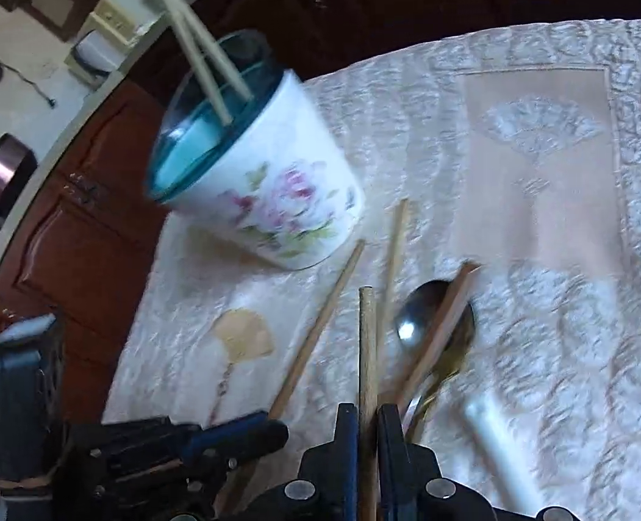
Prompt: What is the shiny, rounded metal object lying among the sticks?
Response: It is a metal spoon.

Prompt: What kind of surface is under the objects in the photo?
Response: They are on a surface covered with a pale, textured cloth with fan designs.

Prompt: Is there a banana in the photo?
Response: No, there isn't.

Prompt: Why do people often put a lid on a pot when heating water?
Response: A lid traps heat, so the water boils sooner.

Prompt: I'd like the distance from the camera to the point at x=86, y=277. Give it in inches.
Response: 42.1

Prompt: What depth would a depth sensor at the camera report for the point at x=139, y=440, in inches?
Response: 7.0

Prompt: Work out whether the point at x=167, y=304 or the floral cup at x=282, y=193 is the more distant one.
Response: point at x=167, y=304

Prompt: How far is the point at x=458, y=62 from where the picture was taken, in inches?
Response: 8.8

